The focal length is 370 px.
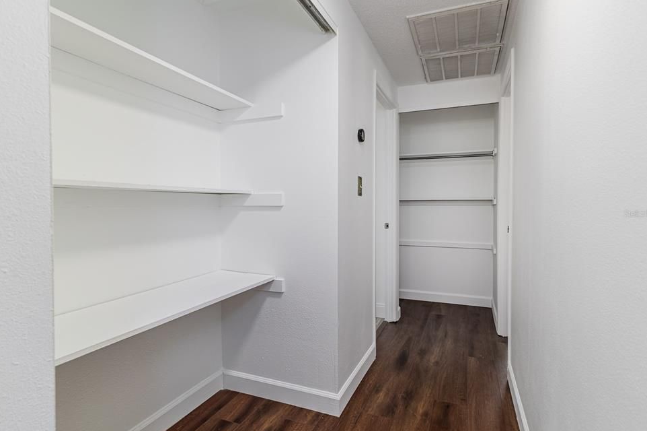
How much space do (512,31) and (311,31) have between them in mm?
1400

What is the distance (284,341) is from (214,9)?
2.02 meters

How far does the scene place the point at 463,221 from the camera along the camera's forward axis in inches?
170

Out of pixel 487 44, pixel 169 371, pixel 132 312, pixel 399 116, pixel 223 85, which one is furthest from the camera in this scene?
pixel 399 116

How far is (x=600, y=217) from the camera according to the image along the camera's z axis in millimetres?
884

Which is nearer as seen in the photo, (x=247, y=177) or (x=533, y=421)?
(x=533, y=421)

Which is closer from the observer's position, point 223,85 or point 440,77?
point 223,85

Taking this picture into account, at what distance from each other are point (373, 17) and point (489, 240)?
2843mm

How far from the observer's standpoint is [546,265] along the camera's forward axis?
143cm

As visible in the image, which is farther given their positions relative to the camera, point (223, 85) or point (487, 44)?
point (487, 44)

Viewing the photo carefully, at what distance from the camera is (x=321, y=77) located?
2047 millimetres

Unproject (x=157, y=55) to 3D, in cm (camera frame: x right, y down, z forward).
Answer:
(-84, -80, 186)

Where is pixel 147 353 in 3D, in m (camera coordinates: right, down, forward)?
(-0.86, 0.67, 1.80)

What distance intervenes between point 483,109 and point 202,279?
3565 mm

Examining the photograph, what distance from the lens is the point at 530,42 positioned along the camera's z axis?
1804 mm

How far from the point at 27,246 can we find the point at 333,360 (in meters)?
1.74

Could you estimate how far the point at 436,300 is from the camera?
4428 mm

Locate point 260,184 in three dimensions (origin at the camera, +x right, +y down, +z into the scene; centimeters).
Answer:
(-38, -18, 222)

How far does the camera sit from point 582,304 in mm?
1014

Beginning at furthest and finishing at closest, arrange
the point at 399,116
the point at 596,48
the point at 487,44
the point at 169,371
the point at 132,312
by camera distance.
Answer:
the point at 399,116 > the point at 487,44 > the point at 169,371 > the point at 132,312 > the point at 596,48

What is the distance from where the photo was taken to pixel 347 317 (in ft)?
7.37

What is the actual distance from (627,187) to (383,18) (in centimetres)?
209

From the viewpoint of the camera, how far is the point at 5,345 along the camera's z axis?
0.58 m
